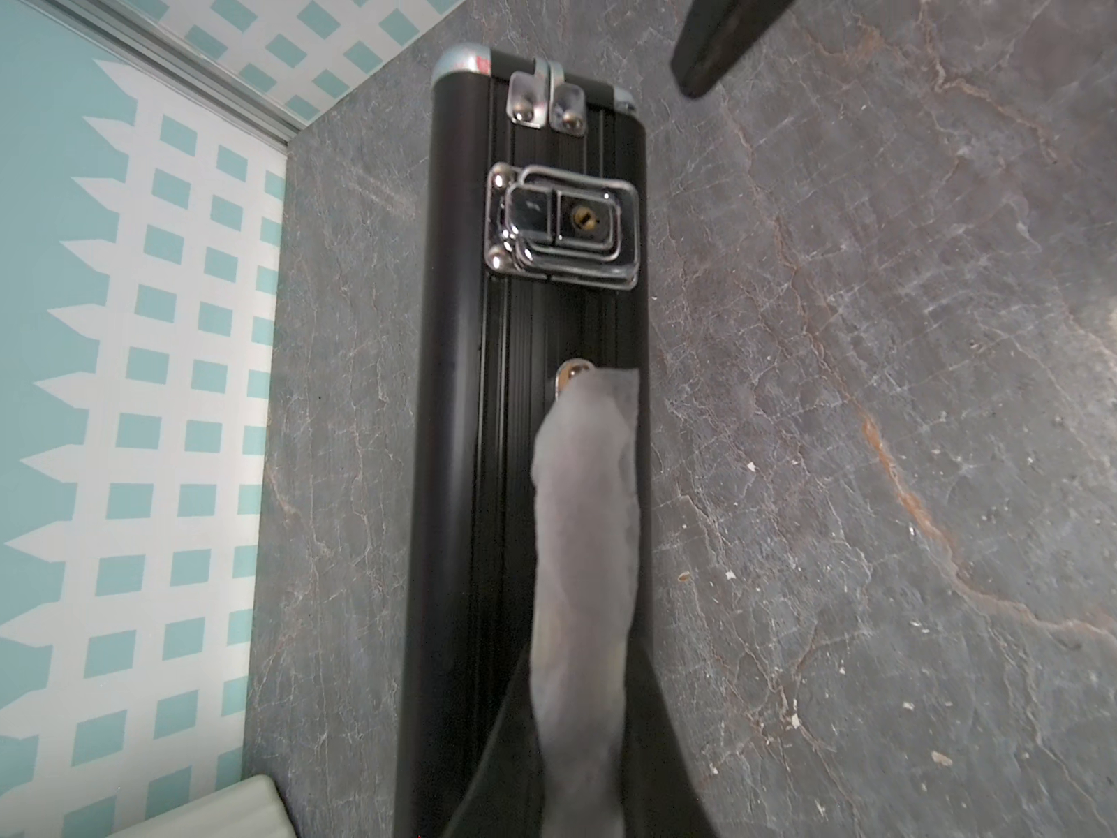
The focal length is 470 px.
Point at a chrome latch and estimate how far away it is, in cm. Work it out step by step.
Location: (560, 219)
Endpoints: (486, 215), (639, 235)
Span in the image = sqrt((639 - 486)**2 + (235 - 215)**2) = 154 px
Actual span ~ 4.2 cm
Depth = focal length * actual span / span in the image = 470 * 4.2 / 154 = 12.8 cm
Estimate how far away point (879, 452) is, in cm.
21.7
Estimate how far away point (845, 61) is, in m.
0.250
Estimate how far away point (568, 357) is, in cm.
12.7
